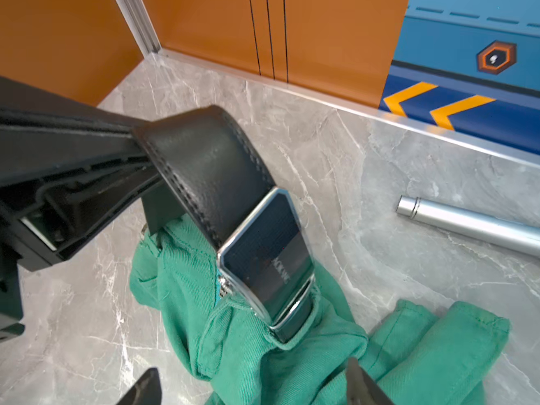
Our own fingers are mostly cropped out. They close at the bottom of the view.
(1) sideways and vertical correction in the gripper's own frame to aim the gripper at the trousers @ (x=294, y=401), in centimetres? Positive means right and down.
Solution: [4, 17]
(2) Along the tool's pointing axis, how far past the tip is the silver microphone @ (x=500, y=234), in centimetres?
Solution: 26
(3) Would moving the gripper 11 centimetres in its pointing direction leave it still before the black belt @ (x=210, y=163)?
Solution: nope
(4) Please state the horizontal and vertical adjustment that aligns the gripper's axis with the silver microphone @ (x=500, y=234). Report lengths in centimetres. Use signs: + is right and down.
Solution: [32, 9]
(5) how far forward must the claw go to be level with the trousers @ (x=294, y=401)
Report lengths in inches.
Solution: 4
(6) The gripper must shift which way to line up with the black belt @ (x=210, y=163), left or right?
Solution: left
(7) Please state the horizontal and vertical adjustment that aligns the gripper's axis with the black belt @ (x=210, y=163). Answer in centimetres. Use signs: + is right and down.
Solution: [-2, -6]
